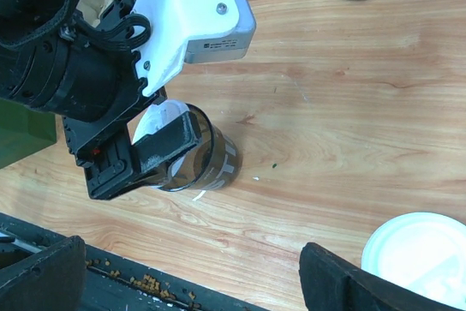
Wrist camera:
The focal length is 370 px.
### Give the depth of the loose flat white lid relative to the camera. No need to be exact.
The camera is 29cm from the loose flat white lid.

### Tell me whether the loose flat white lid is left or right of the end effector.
Right, I think.

